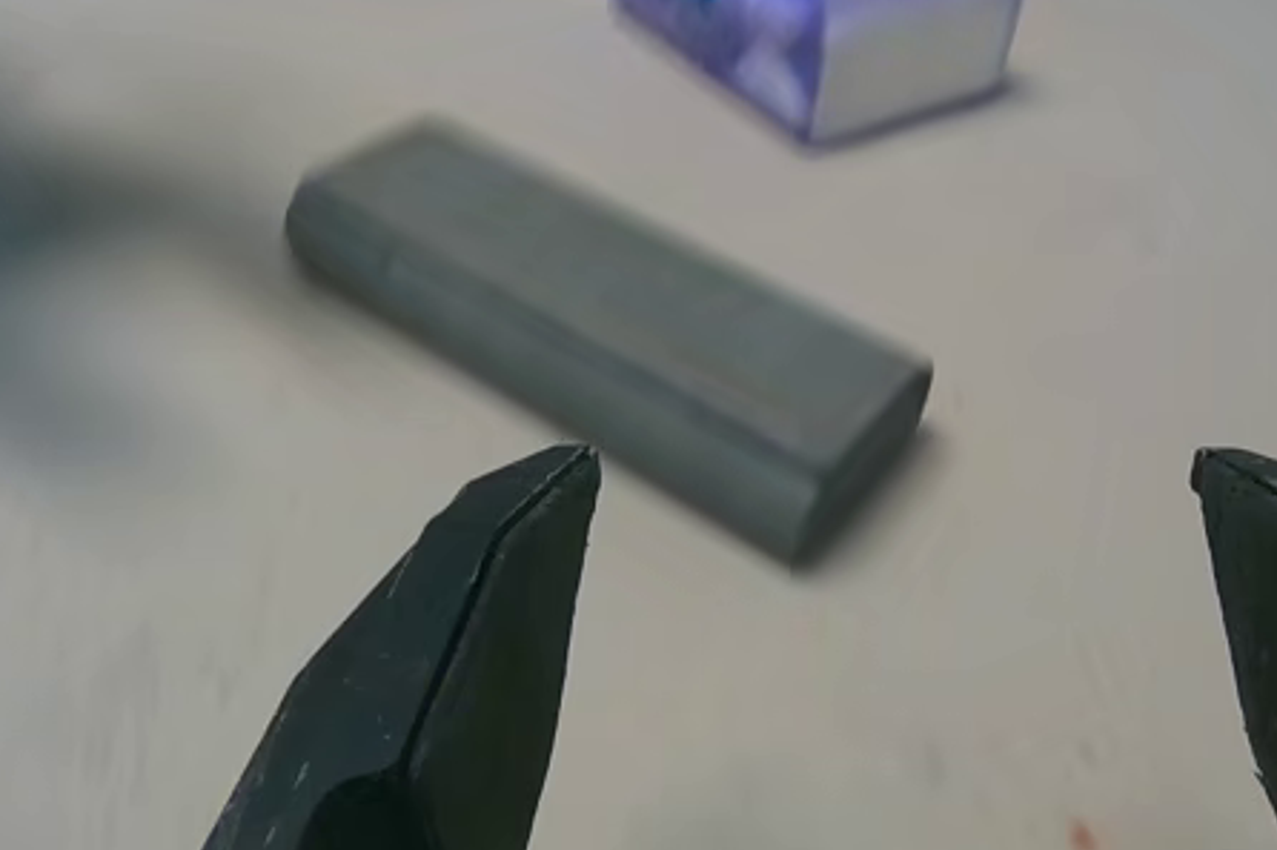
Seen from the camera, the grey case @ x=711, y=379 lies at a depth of 238 millimeters.
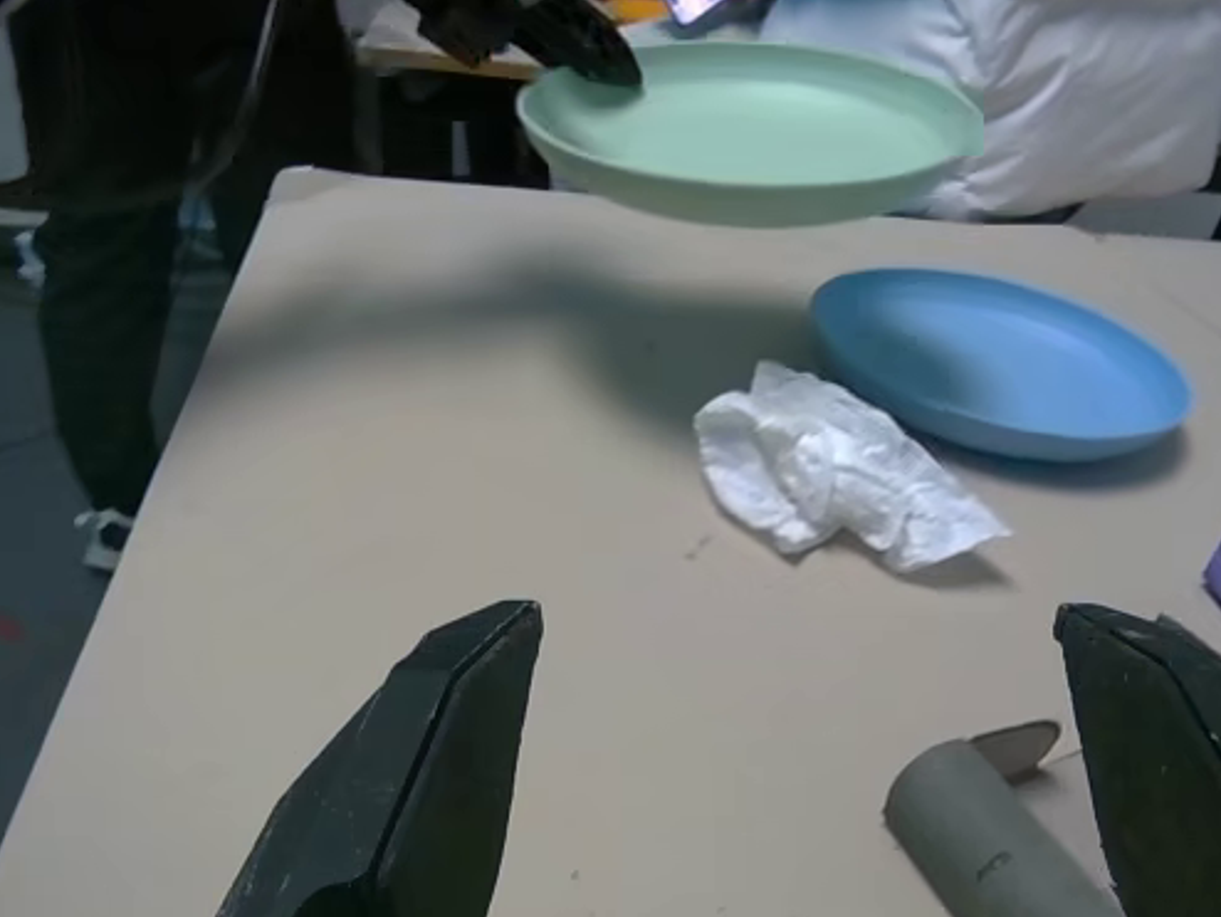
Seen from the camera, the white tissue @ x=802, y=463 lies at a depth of 350 millimeters.
